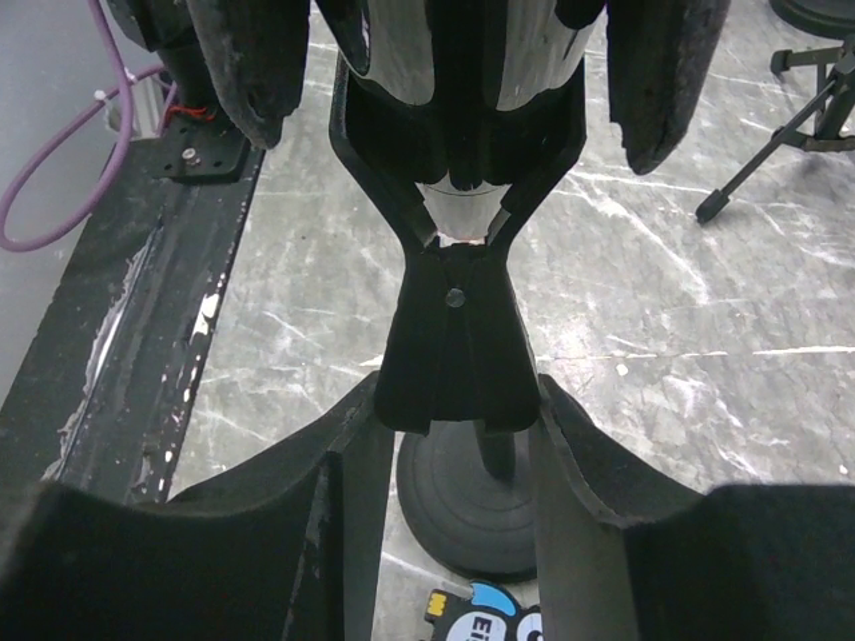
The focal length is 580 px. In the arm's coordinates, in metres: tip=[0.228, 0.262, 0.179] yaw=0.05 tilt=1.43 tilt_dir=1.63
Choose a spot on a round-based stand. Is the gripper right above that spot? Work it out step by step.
Round-based stand: at (466, 506)
Going straight down, the gripper lands at: (461, 390)
Offset right in the picture ≈ -0.016 m
Offset up in the picture ≈ 0.012 m (measured in the arm's xy plane; from this camera angle, the point appears below the landing spot)
Picture right, in the arm's axes = (cos(yaw), sin(yaw)) = (cos(0.05), sin(0.05)) = (0.999, 0.050)
Picture up, in the arm's axes = (-sin(yaw), cos(yaw)) = (-0.050, 0.999)
Move = offset right × picture right + offset up × picture up = -0.016 × (0.999, 0.050) + 0.012 × (-0.050, 0.999) = (-0.017, 0.011) m
Goal = tip + move = (0.228, 0.262) + (-0.017, 0.011) = (0.211, 0.273) m
Distance to move = √((-0.017)² + 0.011²) = 0.02025 m
Lined up (within 0.02 m)? 0.02025 ≥ 0.02, so no
